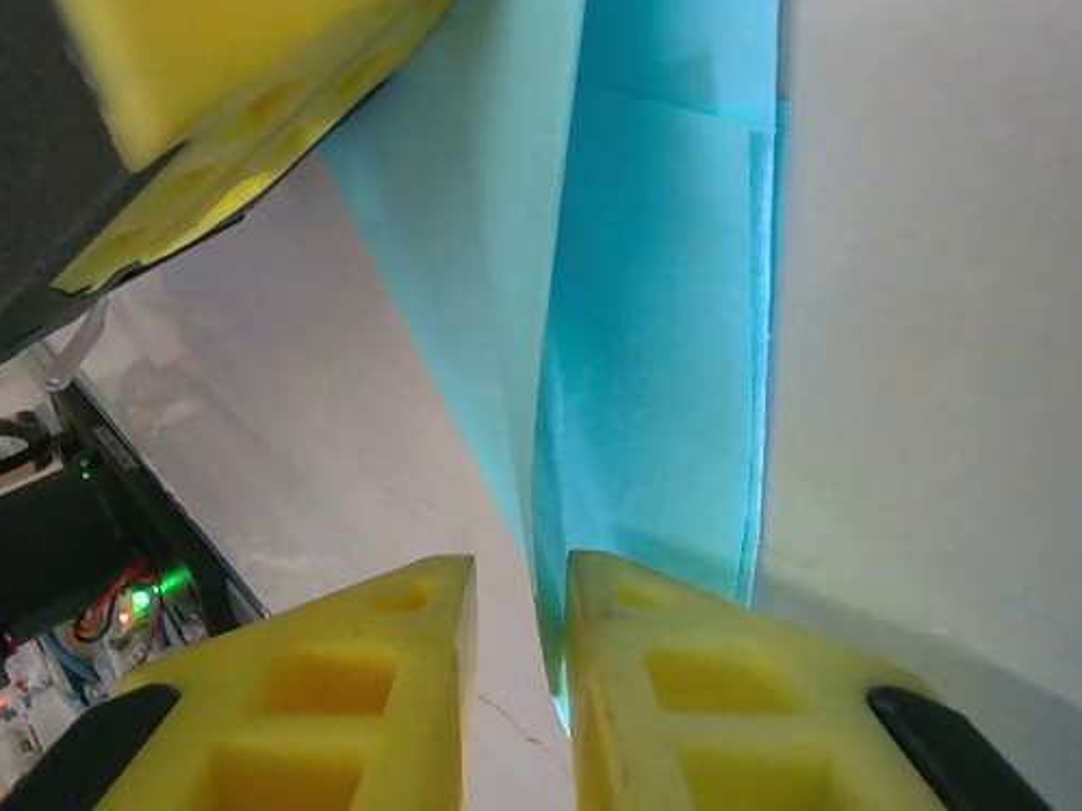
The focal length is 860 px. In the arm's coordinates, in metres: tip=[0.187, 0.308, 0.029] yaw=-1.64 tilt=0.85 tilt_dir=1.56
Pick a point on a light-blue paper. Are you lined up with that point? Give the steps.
Light-blue paper: at (593, 328)
Going straight down, the gripper lands at: (628, 521)
Offset right in the picture ≈ -0.008 m
Offset up in the picture ≈ 0.025 m
Picture right, in the arm's axes = (cos(yaw), sin(yaw)) = (cos(-1.64), sin(-1.64)) = (-0.069, -0.998)
Picture up, in the arm's axes = (-sin(yaw), cos(yaw)) = (0.998, -0.069)
Move = offset right * picture right + offset up * picture up = -0.008 * (-0.069, -0.998) + 0.025 * (0.998, -0.069) = (0.026, 0.006) m
New position = tip + move = (0.187, 0.308) + (0.026, 0.006) = (0.213, 0.314) m
Length of the move = sqrt(0.026^2 + 0.006^2) = 0.027 m
Lined up (within 0.02 m)? 0.027 >= 0.02, so no
